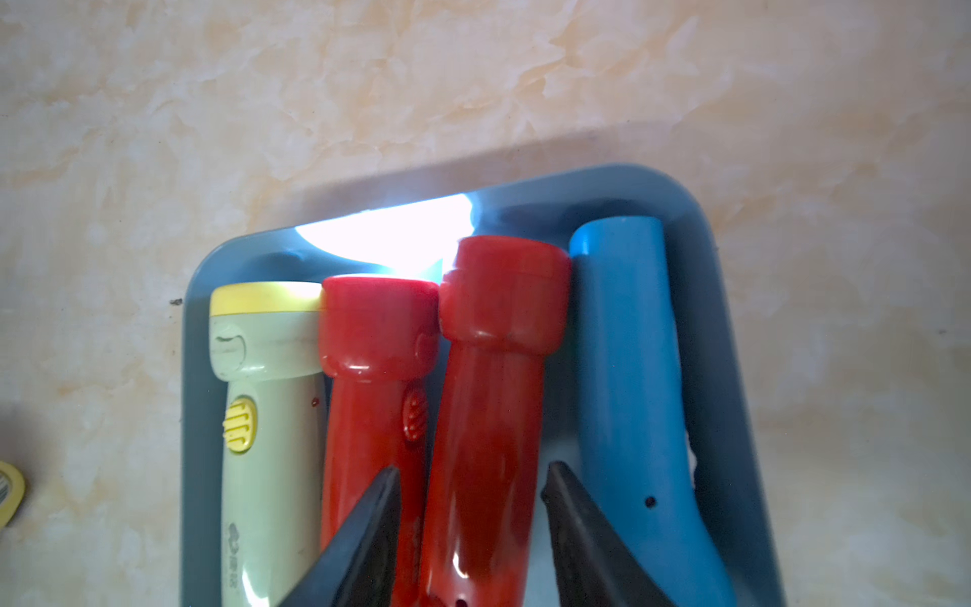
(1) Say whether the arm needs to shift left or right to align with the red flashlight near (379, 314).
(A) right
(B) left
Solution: (B)
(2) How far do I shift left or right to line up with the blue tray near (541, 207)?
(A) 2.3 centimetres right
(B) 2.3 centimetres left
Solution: (A)
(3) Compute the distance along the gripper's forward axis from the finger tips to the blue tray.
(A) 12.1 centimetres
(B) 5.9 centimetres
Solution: (B)
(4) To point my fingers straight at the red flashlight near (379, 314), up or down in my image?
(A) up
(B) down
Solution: (A)
